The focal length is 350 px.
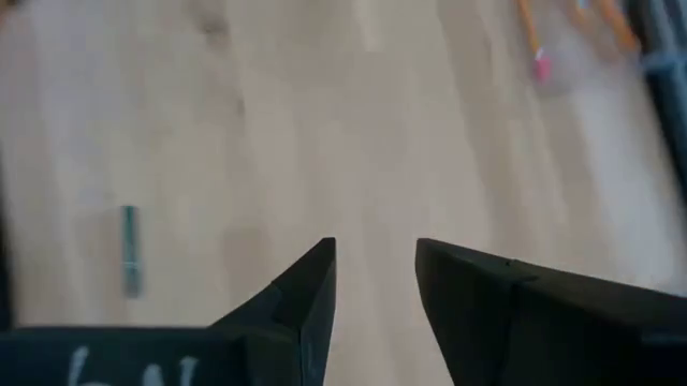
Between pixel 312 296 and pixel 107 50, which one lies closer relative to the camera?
pixel 312 296

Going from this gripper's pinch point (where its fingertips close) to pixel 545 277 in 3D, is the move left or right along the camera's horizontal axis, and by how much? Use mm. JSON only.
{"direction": "right", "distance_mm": 26}

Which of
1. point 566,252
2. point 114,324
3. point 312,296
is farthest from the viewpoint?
point 566,252

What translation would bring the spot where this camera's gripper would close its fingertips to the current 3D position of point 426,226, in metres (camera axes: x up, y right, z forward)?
(-0.017, 0.080, 0.261)

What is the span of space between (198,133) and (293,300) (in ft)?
1.076

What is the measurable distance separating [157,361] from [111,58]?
41.1 cm

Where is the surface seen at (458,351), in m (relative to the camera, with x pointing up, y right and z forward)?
(-0.035, 0.026, 0.077)

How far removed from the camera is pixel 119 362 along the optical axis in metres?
0.034

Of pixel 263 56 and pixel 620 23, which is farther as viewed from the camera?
pixel 620 23

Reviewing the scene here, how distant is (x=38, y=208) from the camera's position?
327 millimetres

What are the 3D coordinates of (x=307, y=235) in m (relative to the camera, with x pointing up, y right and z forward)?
(-0.043, -0.035, 0.354)

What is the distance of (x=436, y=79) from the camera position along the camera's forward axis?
389mm

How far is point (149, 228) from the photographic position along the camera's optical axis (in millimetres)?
336

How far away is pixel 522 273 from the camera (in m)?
0.065

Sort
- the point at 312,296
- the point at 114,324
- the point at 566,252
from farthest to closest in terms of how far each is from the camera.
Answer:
1. the point at 566,252
2. the point at 114,324
3. the point at 312,296

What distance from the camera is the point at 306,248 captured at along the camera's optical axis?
353 millimetres

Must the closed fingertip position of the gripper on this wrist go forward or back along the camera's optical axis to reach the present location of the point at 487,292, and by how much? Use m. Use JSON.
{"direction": "back", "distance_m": 0.042}

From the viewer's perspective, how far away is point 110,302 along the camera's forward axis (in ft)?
1.069

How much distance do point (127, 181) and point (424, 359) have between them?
1.145 feet

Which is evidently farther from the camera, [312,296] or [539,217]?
[539,217]

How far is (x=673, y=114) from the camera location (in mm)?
412

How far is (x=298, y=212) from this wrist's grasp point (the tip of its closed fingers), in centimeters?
25.2

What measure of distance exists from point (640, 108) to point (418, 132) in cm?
28.5

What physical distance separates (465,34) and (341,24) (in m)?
0.144

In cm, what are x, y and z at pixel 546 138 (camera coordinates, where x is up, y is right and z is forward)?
(6.3, 23.7, 39.8)

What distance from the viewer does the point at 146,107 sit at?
34.7 centimetres

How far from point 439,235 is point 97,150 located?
357mm
